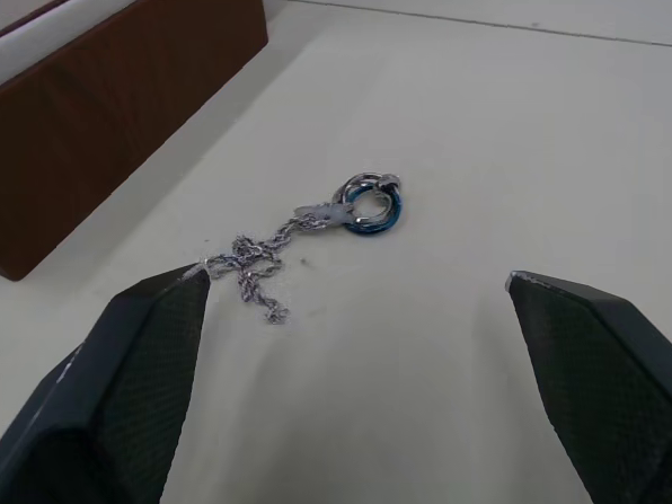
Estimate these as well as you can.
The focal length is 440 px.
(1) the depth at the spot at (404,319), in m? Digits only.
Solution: 0.122
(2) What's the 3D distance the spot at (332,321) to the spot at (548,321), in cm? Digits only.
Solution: 5.6
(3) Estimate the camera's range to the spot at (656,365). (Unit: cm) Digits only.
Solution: 6.2
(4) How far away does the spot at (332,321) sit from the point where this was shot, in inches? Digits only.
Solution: 4.8
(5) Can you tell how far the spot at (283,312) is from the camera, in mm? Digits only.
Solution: 126
